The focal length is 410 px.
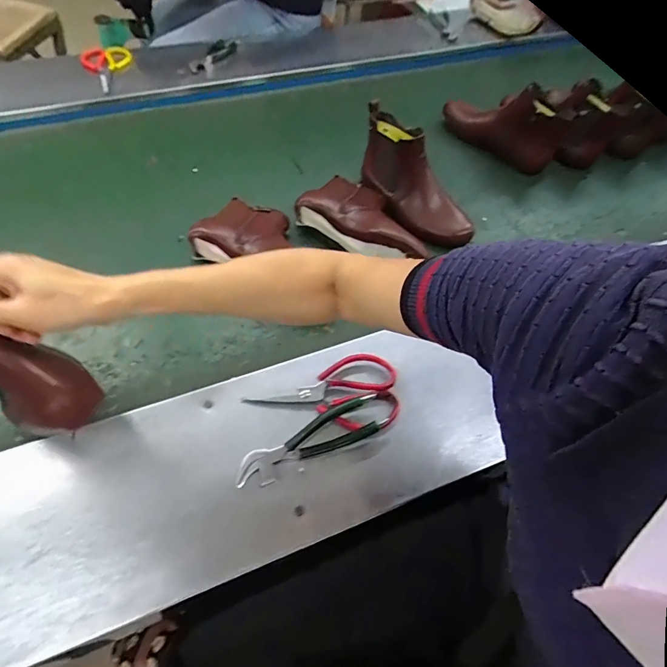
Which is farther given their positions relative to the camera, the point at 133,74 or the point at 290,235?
the point at 133,74

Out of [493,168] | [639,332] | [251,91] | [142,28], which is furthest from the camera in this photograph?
[142,28]

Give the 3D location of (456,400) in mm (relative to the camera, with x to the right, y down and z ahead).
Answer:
(166, 90, 550)

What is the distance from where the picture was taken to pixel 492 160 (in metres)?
0.917

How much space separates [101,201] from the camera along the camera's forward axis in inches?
43.29

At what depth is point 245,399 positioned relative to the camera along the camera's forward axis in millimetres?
545

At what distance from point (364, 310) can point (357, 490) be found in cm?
24.2

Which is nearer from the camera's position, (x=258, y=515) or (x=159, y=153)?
(x=258, y=515)

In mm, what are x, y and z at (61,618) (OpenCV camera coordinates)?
(-278, 291, 417)

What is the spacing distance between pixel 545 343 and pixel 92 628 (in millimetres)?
501

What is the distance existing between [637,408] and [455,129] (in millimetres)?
946

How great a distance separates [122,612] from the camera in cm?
42.1

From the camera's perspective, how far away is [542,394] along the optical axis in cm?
22.2

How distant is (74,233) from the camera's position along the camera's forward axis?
1105 millimetres

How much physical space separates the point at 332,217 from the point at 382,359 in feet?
0.934

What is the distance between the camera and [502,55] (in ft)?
3.453

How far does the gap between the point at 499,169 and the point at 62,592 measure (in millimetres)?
1027

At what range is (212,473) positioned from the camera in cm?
50.8

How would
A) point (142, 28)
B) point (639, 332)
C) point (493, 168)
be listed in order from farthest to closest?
point (142, 28)
point (493, 168)
point (639, 332)

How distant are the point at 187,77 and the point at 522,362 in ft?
3.859

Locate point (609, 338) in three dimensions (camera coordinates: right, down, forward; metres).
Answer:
(0.131, 0.002, 0.194)

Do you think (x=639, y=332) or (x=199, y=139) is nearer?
(x=639, y=332)

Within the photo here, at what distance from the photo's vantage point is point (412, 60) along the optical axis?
1069mm
